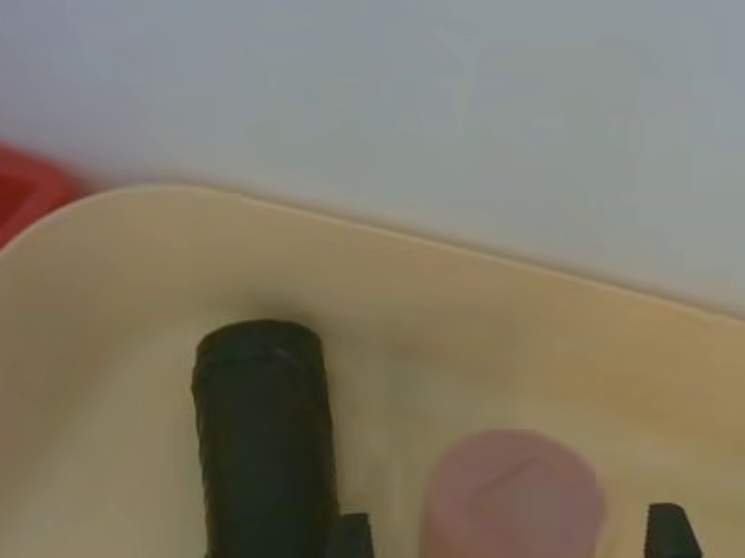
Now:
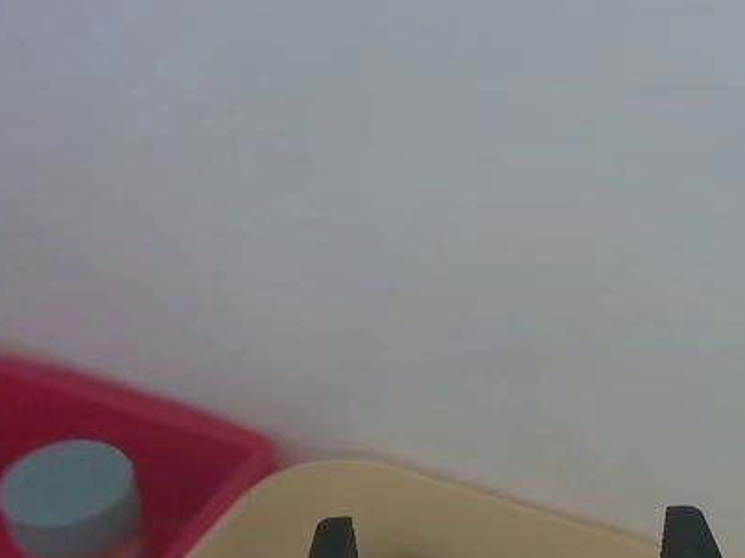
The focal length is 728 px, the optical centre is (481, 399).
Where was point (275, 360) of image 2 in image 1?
[34, 55]
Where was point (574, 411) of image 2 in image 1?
[408, 84]
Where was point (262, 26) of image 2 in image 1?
out of view
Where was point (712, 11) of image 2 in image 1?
out of view
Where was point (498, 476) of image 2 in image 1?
[344, 187]
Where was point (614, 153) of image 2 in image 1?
out of view
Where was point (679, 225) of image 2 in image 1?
out of view
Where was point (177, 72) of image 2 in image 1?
out of view
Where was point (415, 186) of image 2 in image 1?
out of view
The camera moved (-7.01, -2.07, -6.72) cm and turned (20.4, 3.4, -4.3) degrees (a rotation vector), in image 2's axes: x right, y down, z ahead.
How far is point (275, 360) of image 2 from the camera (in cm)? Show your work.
Match in image 1: (34, 55)
Lens distortion: small
With the camera's turn undone = (34, 55) rotated by (-20.4, -3.4, 4.3) degrees = (38, 299)
Shift in x = 38 - 275 = -237 px
Pixels from centre = 38 - 481 = -443 px
Depth = (focal length × move right - pixels from centre × move ahead) / shift = (728 × (-7.01) - (-443) × (-6.72)) / (-237) = (-5103.28 - 2976.96) / (-237) = -8080.24 / (-237) = 34.1 cm
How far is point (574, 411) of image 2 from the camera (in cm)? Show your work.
Match in image 1: (408, 84)
Lens distortion: small
With the camera's turn undone = (408, 84) rotated by (-20.4, -3.4, 4.3) degrees = (384, 354)
Shift in x = 384 - 574 = -190 px
Pixels from centre = 384 - 481 = -97 px
Depth = (focal length × move right - pixels from centre × move ahead) / shift = (728 × (-7.01) - (-97) × (-6.72)) / (-190) = (-5103.28 - 651.84) / (-190) = -5755.12 / (-190) = 30.3 cm
